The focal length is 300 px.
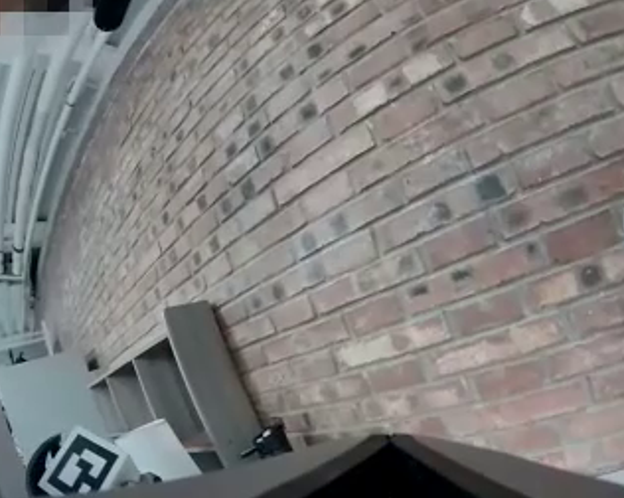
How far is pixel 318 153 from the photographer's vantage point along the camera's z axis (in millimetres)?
576

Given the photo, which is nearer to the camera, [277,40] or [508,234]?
[508,234]

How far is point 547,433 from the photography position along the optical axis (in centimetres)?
32.4

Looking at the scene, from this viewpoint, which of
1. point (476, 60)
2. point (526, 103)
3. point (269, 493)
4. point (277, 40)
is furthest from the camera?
point (277, 40)

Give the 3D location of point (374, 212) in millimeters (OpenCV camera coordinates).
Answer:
(105, -64, 508)

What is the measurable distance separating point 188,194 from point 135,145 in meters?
0.450

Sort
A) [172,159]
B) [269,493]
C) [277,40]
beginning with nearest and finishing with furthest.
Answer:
[269,493] < [277,40] < [172,159]

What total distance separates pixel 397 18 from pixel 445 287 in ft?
1.627

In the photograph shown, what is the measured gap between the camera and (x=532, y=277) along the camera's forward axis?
0.355 meters

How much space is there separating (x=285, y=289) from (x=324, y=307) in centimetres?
10.3

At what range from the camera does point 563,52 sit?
1.035 feet

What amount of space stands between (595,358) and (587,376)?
1.23 inches

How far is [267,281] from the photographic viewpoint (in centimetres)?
66.2

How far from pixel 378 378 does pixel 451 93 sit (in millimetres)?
511

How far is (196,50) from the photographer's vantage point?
2.789ft

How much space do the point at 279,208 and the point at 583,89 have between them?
1.898 ft

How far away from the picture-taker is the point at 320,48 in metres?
0.576

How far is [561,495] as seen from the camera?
41mm

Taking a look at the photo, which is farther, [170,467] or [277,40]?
[277,40]

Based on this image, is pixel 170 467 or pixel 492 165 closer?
pixel 492 165

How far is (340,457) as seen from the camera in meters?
0.082

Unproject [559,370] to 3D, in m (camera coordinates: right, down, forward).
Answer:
(0.364, 0.177, 0.323)

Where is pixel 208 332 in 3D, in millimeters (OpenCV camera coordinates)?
(-259, 198, 725)
